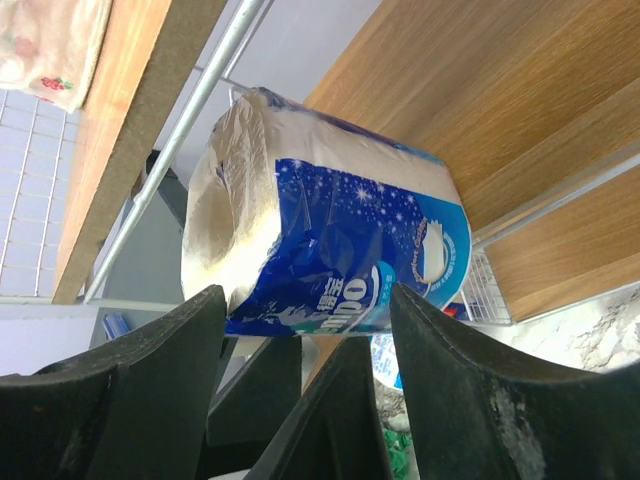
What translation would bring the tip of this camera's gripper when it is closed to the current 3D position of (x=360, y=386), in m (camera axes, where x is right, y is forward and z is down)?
(0.022, 0.018, 0.042)

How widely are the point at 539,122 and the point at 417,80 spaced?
0.09 metres

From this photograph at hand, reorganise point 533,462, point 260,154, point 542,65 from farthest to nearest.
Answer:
1. point 542,65
2. point 260,154
3. point 533,462

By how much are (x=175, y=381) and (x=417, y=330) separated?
0.06 metres

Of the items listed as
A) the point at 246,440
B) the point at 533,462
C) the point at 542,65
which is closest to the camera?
the point at 533,462

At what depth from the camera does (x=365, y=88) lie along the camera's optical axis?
0.28m

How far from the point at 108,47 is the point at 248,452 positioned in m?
0.20

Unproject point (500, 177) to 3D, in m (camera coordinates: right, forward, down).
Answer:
(0.087, 0.191, -0.032)

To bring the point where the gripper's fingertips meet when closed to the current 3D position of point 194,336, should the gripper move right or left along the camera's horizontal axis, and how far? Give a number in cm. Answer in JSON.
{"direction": "left", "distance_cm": 3.0}

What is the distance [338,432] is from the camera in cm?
15.5

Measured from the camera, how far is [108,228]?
128 mm

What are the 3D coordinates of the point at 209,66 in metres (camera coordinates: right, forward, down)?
(-0.024, 0.081, -0.037)

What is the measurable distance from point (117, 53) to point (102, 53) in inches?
2.23

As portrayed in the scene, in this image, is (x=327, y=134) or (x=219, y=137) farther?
(x=219, y=137)

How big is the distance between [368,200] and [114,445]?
11.7cm

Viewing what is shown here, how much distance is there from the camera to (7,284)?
24.69 inches

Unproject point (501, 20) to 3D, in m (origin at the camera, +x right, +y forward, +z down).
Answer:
(0.092, 0.200, -0.114)

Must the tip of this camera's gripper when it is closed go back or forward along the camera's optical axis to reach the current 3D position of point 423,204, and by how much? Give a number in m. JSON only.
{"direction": "forward", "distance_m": 0.029}

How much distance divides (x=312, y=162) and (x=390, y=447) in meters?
0.46

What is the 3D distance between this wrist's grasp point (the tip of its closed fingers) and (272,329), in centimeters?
2.5

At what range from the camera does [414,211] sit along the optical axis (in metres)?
0.17

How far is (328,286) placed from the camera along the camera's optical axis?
15.0 centimetres

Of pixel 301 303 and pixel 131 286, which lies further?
pixel 131 286

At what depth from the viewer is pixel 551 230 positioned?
0.39 m

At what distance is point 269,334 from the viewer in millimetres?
166

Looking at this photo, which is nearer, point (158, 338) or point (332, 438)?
point (158, 338)

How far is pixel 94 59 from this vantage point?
0.558 ft
